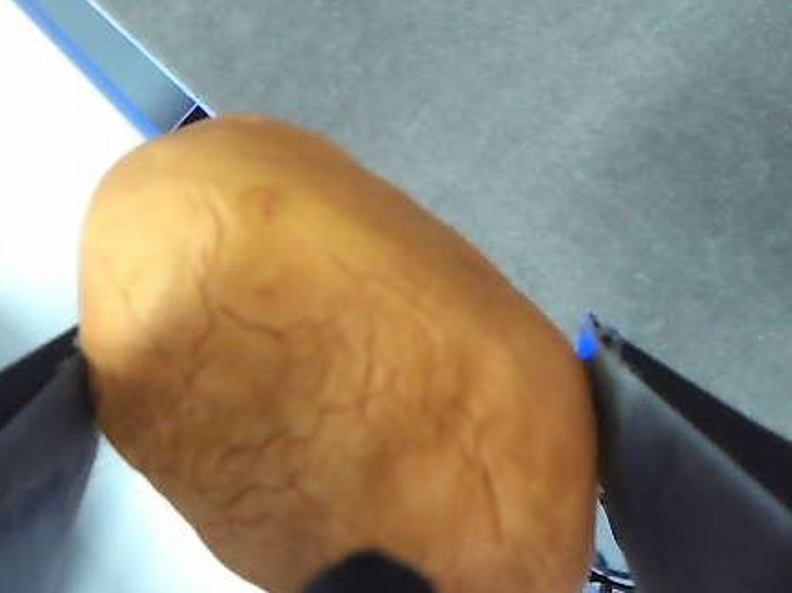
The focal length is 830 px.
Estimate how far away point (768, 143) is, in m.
0.300
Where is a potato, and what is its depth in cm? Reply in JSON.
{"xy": [334, 369], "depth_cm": 9.9}
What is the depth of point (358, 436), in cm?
9.7
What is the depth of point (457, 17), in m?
0.325
